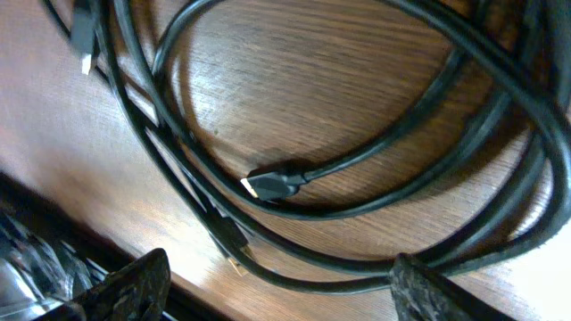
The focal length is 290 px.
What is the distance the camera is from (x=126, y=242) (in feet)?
0.85

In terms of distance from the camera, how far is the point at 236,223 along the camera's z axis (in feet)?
0.54

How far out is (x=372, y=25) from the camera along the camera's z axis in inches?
3.54

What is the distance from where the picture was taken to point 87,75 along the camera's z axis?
17.6 cm

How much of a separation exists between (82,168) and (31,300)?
203mm

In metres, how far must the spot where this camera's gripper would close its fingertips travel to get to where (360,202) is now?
0.04

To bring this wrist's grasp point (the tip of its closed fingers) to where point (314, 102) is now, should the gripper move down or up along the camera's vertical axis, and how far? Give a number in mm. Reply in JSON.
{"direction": "up", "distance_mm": 57}

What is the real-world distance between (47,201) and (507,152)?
15.87 inches

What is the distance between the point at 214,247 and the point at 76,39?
14.0 centimetres

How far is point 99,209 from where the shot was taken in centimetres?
25.6

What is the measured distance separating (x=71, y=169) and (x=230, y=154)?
0.612ft

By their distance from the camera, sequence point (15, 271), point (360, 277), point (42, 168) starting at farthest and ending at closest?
point (15, 271)
point (42, 168)
point (360, 277)

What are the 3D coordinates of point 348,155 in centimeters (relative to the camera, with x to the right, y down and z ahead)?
(2.5, -0.2, 11.1)

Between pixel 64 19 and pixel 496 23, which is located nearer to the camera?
pixel 496 23

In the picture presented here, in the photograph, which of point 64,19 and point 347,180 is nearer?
point 347,180

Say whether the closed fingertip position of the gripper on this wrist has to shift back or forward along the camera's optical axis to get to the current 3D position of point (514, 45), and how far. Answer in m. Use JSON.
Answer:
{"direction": "back", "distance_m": 0.020}

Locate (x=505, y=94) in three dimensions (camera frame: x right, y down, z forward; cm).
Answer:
(6.0, -1.8, 7.8)

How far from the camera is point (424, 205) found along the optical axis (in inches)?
4.21

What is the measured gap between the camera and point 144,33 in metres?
0.14

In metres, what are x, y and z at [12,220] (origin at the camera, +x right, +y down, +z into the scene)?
(-0.286, 0.064, 0.304)

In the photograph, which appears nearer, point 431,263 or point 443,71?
point 443,71

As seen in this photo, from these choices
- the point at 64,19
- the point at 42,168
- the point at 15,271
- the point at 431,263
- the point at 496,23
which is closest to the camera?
the point at 496,23

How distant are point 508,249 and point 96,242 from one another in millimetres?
335

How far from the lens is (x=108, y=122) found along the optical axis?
18.7cm

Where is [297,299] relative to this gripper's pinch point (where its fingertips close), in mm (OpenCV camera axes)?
(9, 47, 75)

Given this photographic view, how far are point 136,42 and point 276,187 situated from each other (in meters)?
0.10

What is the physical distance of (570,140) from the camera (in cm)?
7.1
